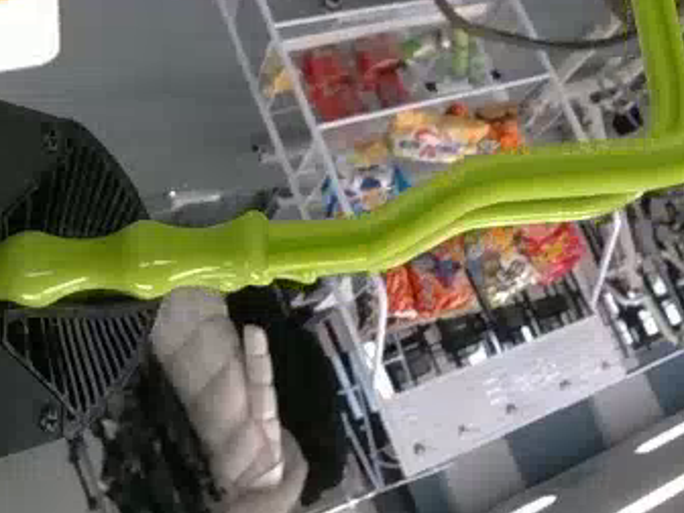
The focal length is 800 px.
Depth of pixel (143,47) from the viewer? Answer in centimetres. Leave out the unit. 252.5
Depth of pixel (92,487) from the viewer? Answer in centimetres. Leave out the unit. 372.6
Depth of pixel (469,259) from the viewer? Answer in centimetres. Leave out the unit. 205.5
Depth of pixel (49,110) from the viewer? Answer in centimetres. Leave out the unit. 266.1
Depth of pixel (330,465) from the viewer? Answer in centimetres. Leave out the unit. 361.9
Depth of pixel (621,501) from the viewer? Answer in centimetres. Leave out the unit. 678.2
